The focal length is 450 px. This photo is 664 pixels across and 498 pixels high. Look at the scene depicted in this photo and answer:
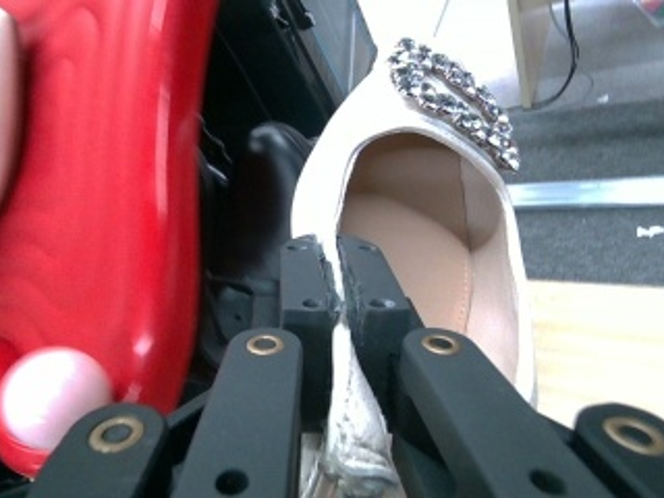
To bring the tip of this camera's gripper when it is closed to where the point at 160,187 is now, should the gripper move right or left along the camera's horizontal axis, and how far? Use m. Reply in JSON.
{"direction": "left", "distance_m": 0.062}

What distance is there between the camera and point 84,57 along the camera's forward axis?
0.679ft

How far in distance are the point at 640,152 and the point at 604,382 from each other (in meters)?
1.13

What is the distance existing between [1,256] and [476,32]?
204.8cm

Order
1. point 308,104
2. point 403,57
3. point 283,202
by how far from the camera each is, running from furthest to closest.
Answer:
point 308,104 → point 283,202 → point 403,57

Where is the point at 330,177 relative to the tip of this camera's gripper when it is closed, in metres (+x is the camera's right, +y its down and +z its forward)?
(0.001, -0.029, 0.029)

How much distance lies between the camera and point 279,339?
0.07 m

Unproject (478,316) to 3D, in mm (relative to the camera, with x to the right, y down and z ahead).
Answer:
(52, 24, 167)

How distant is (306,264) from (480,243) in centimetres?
9.9

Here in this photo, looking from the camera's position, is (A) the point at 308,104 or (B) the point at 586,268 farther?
(A) the point at 308,104

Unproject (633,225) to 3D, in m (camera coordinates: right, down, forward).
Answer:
(0.732, -0.058, 1.169)

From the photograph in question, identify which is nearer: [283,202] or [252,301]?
[252,301]

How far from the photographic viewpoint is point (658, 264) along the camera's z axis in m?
1.09

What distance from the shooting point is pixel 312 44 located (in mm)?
1526

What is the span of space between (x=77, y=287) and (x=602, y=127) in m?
1.53

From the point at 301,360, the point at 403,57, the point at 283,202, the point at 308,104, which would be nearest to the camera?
the point at 301,360

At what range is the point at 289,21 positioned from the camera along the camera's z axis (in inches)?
55.00

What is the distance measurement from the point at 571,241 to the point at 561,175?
9.15 inches

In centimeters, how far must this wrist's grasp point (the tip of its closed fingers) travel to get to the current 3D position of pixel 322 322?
3.2

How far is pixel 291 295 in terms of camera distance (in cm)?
8.5

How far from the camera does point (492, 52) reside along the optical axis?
70.35 inches

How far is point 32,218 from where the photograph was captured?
221 mm

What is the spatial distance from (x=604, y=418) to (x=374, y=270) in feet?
0.15

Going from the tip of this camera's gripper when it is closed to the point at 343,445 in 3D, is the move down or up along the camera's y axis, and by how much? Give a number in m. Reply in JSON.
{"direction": "down", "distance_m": 0.027}

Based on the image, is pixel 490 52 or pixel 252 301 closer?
pixel 252 301

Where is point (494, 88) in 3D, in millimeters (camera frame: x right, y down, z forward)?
(578, -577, 1672)

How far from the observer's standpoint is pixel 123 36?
18.6 cm
